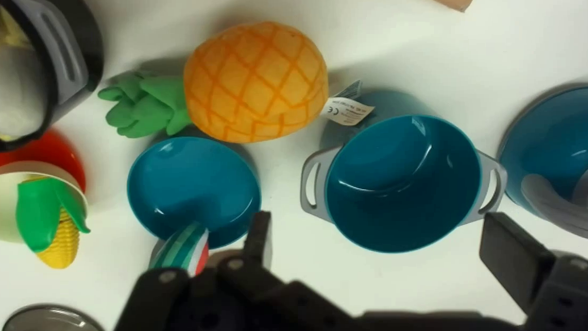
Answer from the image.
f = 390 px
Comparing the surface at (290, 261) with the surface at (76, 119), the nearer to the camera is the surface at (76, 119).
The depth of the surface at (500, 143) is 35.5 cm.
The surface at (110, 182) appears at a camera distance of 35.7 cm.
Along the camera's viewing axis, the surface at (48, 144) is 33.3 cm out.
